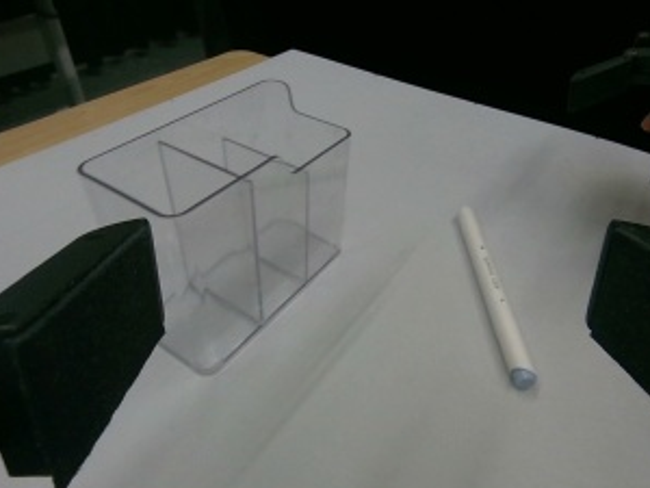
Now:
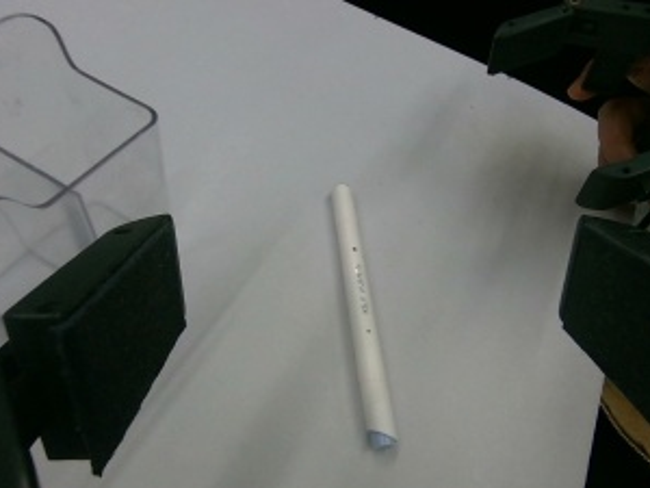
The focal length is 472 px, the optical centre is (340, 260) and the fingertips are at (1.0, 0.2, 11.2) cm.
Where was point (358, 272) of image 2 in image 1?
[487, 262]
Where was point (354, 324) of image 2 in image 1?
[488, 296]
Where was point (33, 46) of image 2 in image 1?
[272, 99]
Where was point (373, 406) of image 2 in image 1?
[513, 350]
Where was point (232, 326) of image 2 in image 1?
[390, 299]
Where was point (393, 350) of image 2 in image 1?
[523, 318]
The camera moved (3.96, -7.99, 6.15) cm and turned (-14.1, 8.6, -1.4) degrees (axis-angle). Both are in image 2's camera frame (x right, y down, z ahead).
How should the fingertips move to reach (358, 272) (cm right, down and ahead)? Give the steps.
Match in image 1: (487, 262)
Lens distortion: small
Without the rotation = (487, 262) rotated by (14.1, -8.6, 1.4) degrees = (416, 148)
Shift in y = 148 - 272 = -124 px
Pixels from centre = 148 - 260 = -112 px
Depth = (focal length * move down - pixels from centre * move ahead) / shift = (472 * (-7.99) - (-112) * 6.15) / (-124) = (-3771.28 - (-688.8)) / (-124) = -3082.48 / (-124) = 24.9 cm
Right of the camera = (x - centre x) * depth / focal length = (358 - 340) * 24.9 / 472 = 0.9 cm
Down from the camera = (y - centre y) * depth / focal length = (272 - 260) * 24.9 / 472 = 0.6 cm
Offset = (right, down, depth) - fingertips = (0.9, 0.6, 24.9) - (1.0, 0.2, 11.2) = (-0.1, 0.4, 13.7) cm
Would the fingertips close on that exact spot? no
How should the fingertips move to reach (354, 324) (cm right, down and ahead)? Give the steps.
Match in image 1: (488, 296)
Lens distortion: small
Without the rotation = (488, 296) rotated by (14.1, -8.6, 1.4) degrees = (414, 182)
Shift in y = 182 - 324 = -142 px
Pixels from centre = 182 - 260 = -78 px
Depth = (focal length * move down - pixels from centre * move ahead) / shift = (472 * (-7.99) - (-78) * 6.15) / (-142) = (-3771.28 - (-479.7)) / (-142) = -3291.58 / (-142) = 23.2 cm
Right of the camera = (x - centre x) * depth / focal length = (354 - 340) * 23.2 / 472 = 0.7 cm
Down from the camera = (y - centre y) * depth / focal length = (324 - 260) * 23.2 / 472 = 3.1 cm
Offset = (right, down, depth) - fingertips = (0.7, 3.1, 23.2) - (1.0, 0.2, 11.2) = (-0.3, 2.9, 12.0) cm
Would the fingertips close on that exact spot? no
